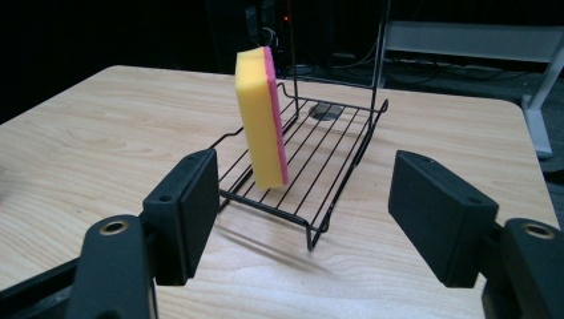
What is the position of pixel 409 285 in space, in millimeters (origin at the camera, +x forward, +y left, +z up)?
(227, -101, -99)

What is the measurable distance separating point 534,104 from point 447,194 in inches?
64.50

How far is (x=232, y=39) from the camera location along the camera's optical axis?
1.510 meters

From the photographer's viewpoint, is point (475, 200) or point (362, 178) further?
point (362, 178)

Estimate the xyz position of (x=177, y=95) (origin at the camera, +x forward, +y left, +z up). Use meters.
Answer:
(0.526, 0.189, 0.117)

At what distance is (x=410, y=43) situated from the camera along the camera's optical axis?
1435 mm

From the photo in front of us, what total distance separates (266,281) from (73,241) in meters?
0.212

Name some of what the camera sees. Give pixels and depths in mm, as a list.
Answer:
- rack [306,156]: 359 mm

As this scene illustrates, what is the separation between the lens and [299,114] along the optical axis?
1.407 feet

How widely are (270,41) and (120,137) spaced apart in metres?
1.509

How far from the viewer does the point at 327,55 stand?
1.567 m

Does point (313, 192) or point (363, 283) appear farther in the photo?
point (313, 192)

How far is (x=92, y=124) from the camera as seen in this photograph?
0.482 metres

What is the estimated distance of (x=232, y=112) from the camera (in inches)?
18.03

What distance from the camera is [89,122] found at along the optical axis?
1.601 ft

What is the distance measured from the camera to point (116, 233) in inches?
2.47

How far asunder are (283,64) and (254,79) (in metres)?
1.701

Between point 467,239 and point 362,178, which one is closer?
point 467,239
